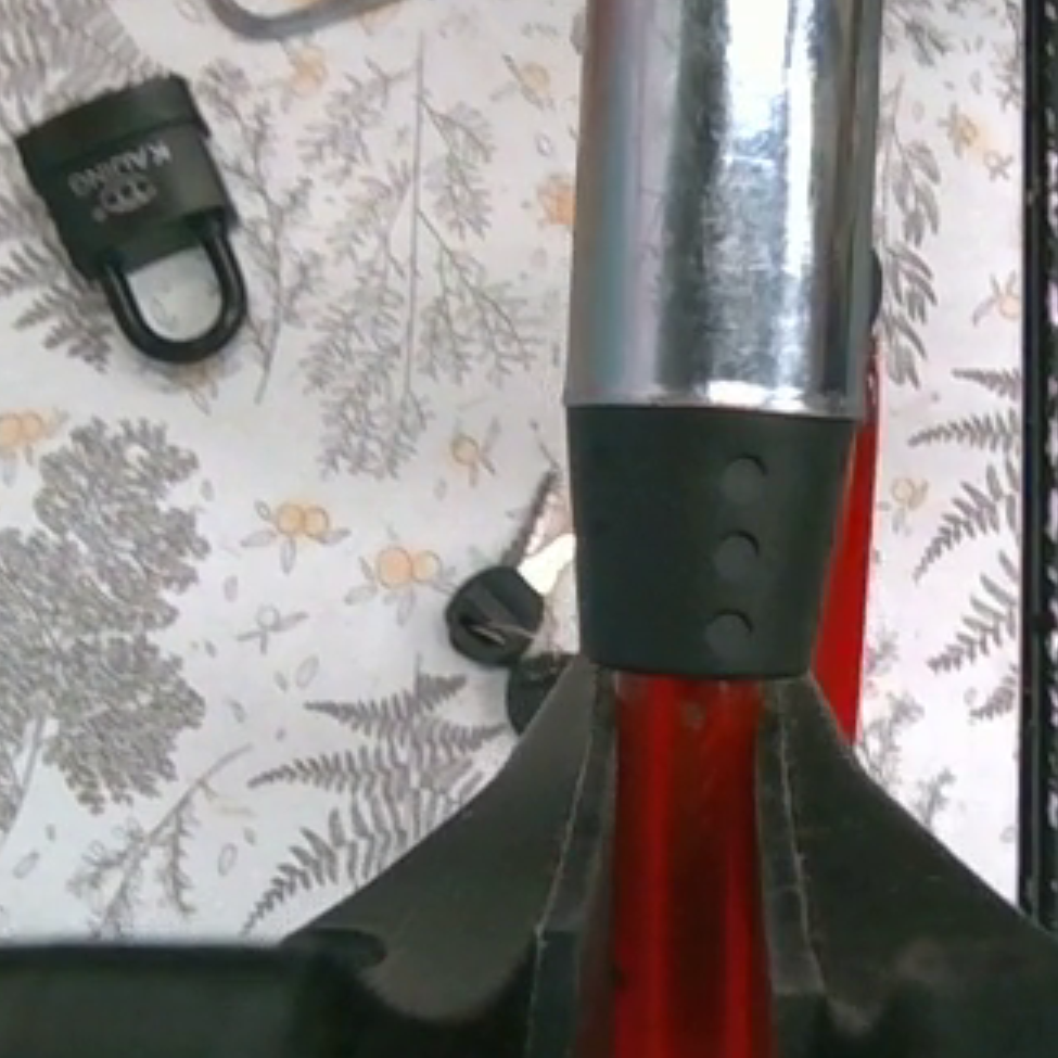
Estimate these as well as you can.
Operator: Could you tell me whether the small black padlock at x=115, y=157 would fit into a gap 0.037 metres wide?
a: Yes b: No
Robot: b
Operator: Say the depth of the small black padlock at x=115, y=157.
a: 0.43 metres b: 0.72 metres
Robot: a
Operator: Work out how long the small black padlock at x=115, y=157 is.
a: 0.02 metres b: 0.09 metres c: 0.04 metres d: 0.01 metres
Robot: b
